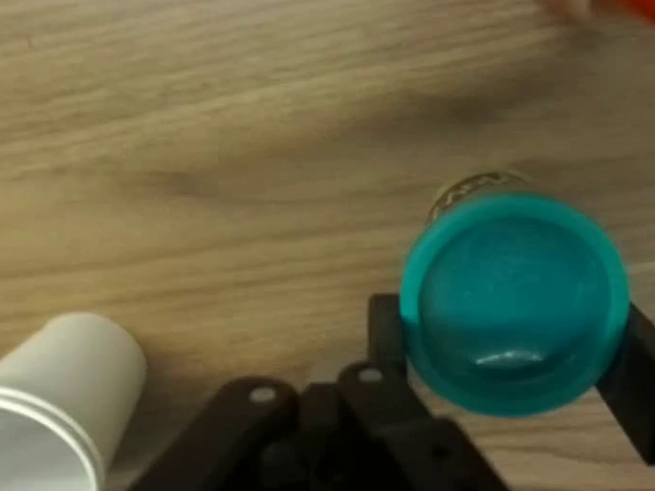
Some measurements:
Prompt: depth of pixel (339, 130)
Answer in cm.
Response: 23.1 centimeters

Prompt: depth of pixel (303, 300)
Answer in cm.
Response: 26.1 centimeters

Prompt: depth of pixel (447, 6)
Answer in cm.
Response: 21.0 centimeters

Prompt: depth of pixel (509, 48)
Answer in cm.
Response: 21.3 centimeters

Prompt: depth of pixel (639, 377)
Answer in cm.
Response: 13.7 centimeters

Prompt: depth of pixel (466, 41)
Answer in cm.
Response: 21.4 centimeters

